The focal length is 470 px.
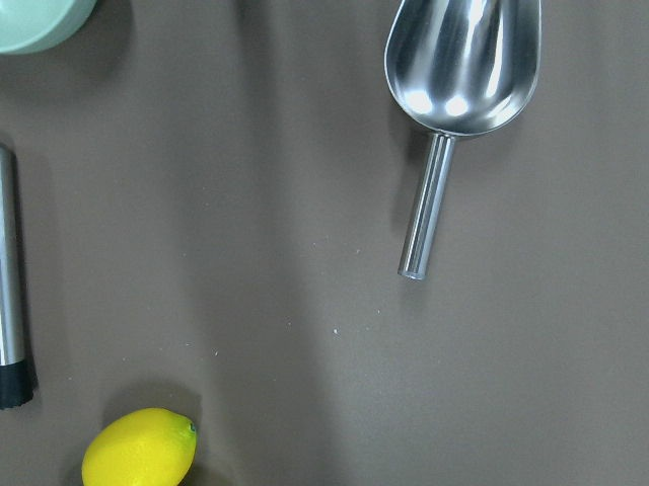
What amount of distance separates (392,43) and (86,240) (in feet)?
0.914

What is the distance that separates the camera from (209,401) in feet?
1.266

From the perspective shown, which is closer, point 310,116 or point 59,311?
point 310,116

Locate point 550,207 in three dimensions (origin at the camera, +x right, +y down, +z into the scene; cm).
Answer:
(16.8, -2.6, 35.1)

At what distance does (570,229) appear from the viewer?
35.2 centimetres

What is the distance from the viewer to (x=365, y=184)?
35.8 cm

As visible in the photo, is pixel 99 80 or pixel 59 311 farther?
pixel 59 311

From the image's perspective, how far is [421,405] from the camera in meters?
0.375

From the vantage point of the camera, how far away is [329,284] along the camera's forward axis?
368 millimetres

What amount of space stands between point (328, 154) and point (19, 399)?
31.2 centimetres

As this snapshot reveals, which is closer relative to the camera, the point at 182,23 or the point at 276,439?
the point at 182,23

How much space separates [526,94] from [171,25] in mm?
261

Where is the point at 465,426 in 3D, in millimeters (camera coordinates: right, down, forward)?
(112, 148, 375)

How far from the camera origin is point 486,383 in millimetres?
369

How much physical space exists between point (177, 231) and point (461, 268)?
0.734ft

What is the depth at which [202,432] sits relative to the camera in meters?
0.389

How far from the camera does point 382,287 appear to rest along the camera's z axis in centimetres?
36.6

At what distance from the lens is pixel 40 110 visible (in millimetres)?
368

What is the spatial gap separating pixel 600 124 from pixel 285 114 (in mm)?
232

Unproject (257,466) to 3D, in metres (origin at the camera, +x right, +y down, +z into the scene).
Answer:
(-0.057, 0.187, 0.390)

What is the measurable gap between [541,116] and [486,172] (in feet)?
0.182
